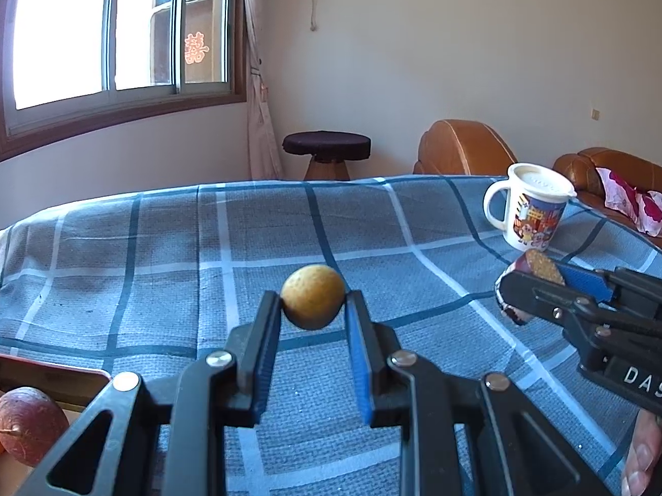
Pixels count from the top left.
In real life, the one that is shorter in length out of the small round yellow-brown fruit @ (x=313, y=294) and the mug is the small round yellow-brown fruit.
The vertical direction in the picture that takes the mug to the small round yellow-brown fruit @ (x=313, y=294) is down.
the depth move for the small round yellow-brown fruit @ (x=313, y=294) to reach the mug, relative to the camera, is farther
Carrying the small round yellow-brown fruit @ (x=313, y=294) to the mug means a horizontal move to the right in the frame.
